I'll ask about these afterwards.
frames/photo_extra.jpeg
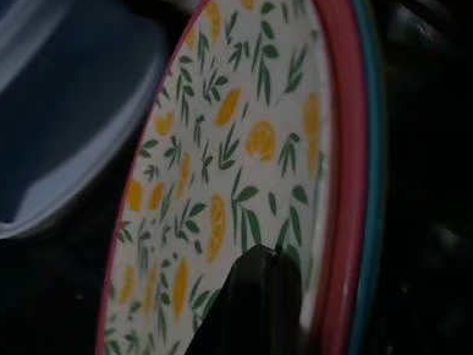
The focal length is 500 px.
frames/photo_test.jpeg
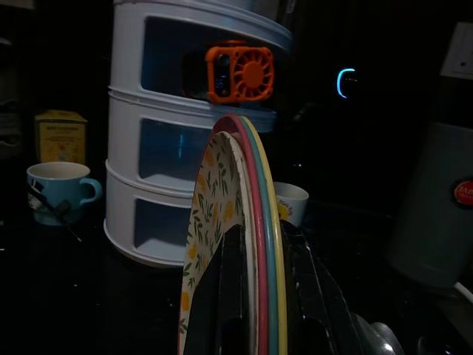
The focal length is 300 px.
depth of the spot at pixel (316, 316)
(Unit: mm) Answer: Relative to the camera, the spot at pixel (316, 316) sits at a depth of 65 mm.
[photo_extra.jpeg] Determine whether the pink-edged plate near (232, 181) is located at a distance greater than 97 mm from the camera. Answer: Yes
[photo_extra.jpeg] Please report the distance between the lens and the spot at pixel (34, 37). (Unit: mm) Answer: Looking through the camera, the spot at pixel (34, 37) is about 353 mm away.
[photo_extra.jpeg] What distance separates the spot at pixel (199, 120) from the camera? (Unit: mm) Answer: The camera sees the spot at pixel (199, 120) at a depth of 203 mm.
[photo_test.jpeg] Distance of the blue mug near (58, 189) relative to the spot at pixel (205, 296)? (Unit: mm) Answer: The real-world distance between the spot at pixel (205, 296) and the blue mug near (58, 189) is approximately 441 mm.
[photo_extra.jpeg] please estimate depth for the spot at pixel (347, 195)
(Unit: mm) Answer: In camera coordinates, the spot at pixel (347, 195) has a depth of 81 mm.
